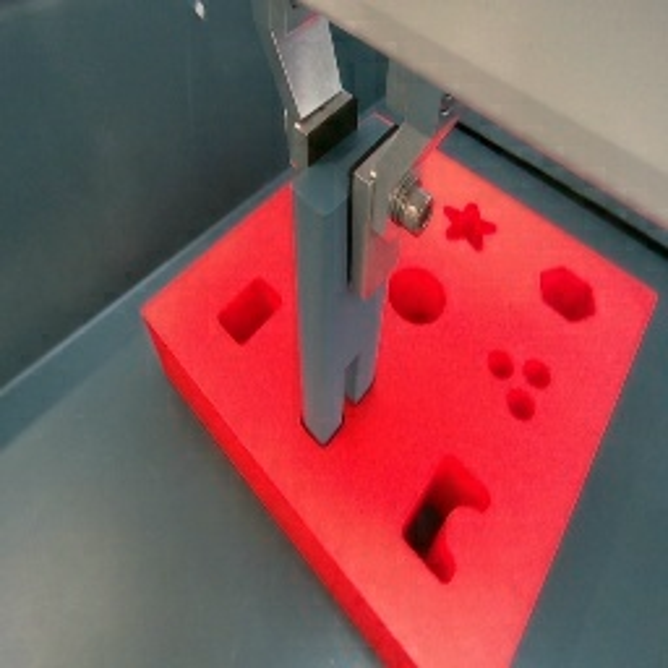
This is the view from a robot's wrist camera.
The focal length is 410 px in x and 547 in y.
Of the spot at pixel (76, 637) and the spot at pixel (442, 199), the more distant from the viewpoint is the spot at pixel (442, 199).
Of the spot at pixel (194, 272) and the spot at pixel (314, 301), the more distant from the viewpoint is the spot at pixel (194, 272).
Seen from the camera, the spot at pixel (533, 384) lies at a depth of 235 mm.
